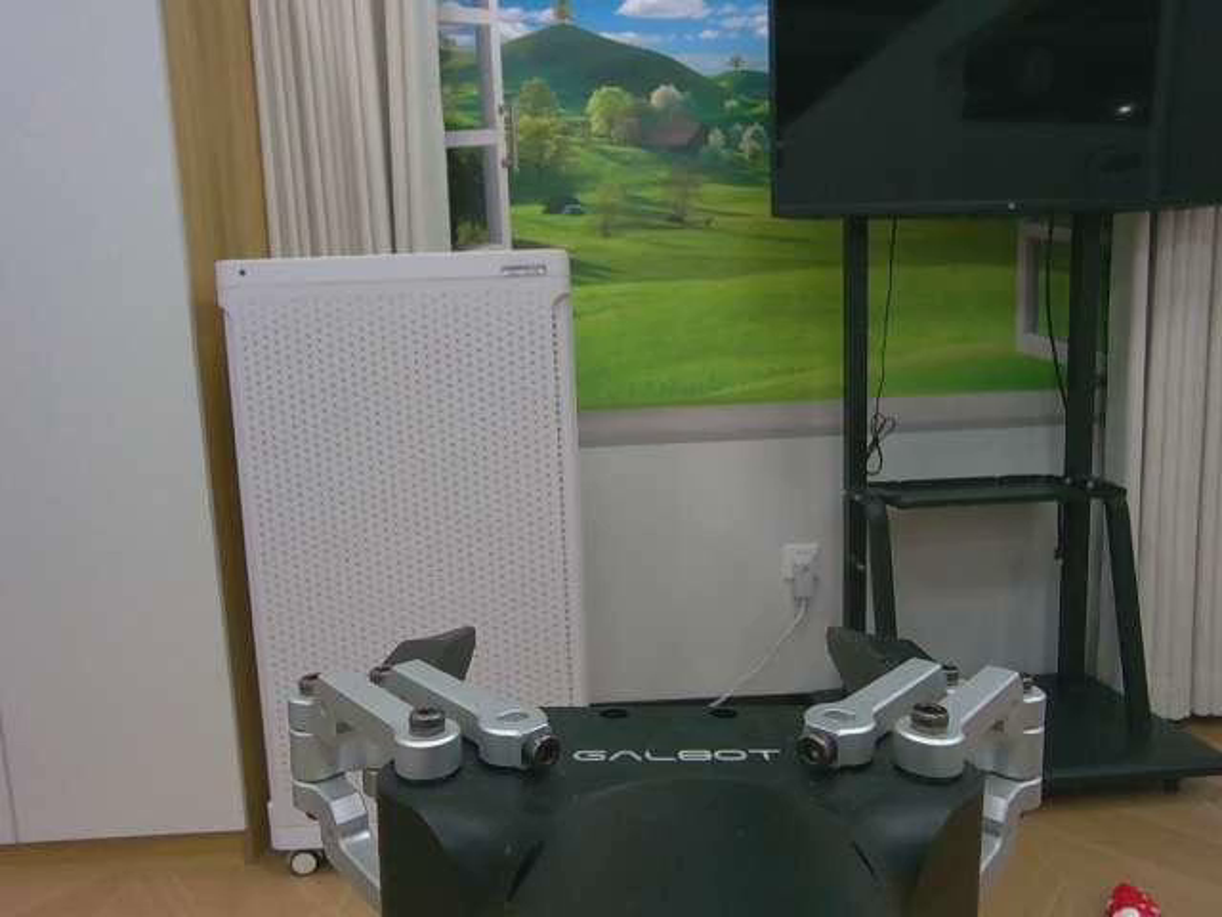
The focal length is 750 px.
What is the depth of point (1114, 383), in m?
1.675
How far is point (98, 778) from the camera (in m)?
1.315
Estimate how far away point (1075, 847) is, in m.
1.325
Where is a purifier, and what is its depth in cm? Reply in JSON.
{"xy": [403, 537], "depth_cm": 123.4}
